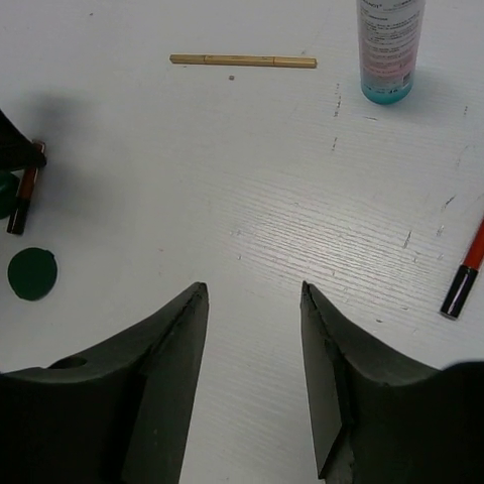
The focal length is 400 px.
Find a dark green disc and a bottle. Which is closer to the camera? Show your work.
Dark green disc: at (33, 266), depth ≈ 39.2 cm
Bottle: at (389, 24), depth ≈ 25.4 cm
Comparison: 25.4 < 39.2
Answer: bottle
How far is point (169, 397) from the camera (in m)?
0.090
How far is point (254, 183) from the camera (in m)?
0.357
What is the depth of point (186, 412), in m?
0.110
